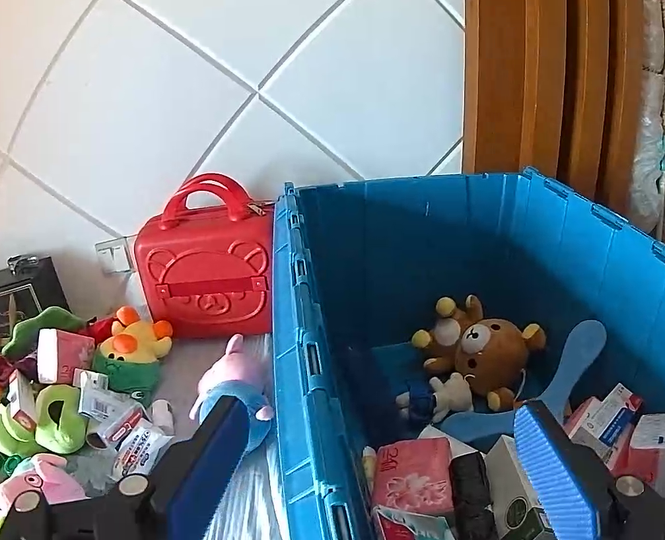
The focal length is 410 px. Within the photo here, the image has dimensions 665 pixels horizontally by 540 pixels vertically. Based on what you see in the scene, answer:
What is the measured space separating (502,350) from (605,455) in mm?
250

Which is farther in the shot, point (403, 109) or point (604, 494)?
point (403, 109)

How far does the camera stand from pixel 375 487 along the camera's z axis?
14.87 inches

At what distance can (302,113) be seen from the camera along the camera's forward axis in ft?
2.582

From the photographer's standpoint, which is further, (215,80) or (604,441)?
(215,80)

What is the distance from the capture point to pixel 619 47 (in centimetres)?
67.8

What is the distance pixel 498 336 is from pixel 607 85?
72.3 centimetres

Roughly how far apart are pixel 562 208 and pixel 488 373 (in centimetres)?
26.0

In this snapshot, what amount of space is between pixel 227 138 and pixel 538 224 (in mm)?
604

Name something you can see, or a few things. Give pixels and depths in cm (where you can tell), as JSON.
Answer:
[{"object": "blue curved toy", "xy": [570, 368], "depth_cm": 43.1}, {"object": "brown bear plush", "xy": [488, 356], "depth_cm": 53.2}, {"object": "red carry case", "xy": [207, 276], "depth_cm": 68.1}, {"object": "black box", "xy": [1, 296]}, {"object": "blue crate", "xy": [312, 376], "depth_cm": 21.8}, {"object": "pink plush", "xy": [238, 376], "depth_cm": 55.5}]

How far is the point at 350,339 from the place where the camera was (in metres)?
0.680

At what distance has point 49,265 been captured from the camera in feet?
2.528

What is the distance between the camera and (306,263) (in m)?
0.344

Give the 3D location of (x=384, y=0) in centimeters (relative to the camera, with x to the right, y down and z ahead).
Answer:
(9.1, -56.1, 70.5)

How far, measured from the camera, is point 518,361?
1.758ft

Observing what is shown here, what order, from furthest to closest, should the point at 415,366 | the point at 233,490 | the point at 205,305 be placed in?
the point at 205,305, the point at 415,366, the point at 233,490

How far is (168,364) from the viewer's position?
2.302 feet

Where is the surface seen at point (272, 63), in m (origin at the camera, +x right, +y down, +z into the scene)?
(-0.128, -0.410, 0.730)
